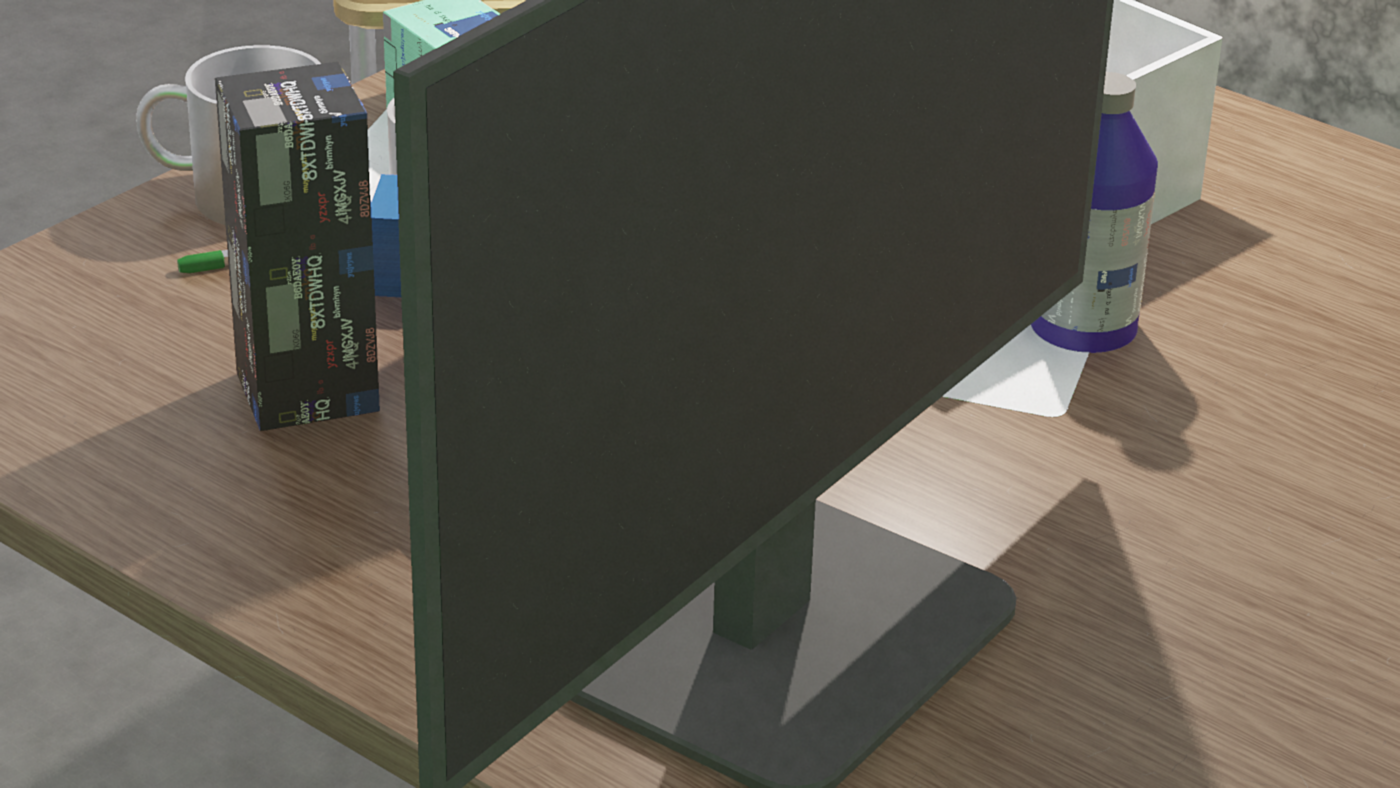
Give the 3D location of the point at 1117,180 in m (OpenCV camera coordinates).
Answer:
(0.249, -0.127, 1.721)

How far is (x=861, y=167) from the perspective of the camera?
140.6cm

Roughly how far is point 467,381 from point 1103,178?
64.4 centimetres

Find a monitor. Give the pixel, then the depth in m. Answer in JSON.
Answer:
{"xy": [714, 354], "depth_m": 1.348}

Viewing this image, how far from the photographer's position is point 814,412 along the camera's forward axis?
1453 millimetres

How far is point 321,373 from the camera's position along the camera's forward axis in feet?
5.514

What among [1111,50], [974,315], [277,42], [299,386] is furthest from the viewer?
[277,42]

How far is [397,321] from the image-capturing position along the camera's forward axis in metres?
1.796

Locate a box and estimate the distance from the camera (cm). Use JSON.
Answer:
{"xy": [299, 243], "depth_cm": 163.0}

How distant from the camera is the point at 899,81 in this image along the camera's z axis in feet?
4.622

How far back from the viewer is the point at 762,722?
1458mm

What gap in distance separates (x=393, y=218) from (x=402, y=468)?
0.200m

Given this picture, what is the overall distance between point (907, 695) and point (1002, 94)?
1.038 ft

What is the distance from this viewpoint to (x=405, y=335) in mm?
1150

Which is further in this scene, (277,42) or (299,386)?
(277,42)

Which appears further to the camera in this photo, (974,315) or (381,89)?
(381,89)

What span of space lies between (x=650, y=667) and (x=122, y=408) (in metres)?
0.402

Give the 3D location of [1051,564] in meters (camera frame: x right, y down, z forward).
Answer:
(0.194, 0.094, 1.596)

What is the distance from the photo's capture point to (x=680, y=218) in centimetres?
128.1
